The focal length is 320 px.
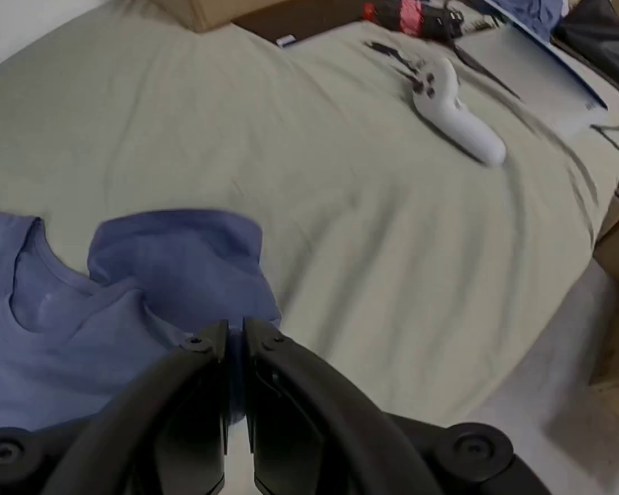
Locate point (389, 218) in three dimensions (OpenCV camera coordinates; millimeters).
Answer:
(66, -22, 260)

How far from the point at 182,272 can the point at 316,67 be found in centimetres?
30.4

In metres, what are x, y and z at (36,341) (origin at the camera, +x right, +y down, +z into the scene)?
(-0.218, 0.093, 0.196)

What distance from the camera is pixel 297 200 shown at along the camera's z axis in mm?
269

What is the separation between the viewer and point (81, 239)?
24.3cm

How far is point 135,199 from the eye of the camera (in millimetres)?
266

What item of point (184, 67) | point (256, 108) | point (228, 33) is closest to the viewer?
point (256, 108)

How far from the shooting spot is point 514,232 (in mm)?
255

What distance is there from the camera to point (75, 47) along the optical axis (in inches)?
17.99

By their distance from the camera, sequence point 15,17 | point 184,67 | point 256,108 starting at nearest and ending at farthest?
point 256,108, point 184,67, point 15,17

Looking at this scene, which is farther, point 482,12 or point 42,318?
point 482,12

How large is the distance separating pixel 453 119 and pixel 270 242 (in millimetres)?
216

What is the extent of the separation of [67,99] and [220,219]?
373 millimetres

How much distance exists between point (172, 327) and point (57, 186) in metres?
0.22

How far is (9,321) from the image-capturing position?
0.651 feet

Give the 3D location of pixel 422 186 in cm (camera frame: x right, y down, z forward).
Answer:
(10.3, -5.1, 27.6)

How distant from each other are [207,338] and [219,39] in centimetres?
49.5

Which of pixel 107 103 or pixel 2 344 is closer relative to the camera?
pixel 2 344

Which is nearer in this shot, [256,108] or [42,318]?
[42,318]

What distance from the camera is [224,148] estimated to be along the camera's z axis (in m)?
0.30

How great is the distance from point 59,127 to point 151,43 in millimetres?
233

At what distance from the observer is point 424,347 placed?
8.39 inches

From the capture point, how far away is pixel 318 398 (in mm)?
71
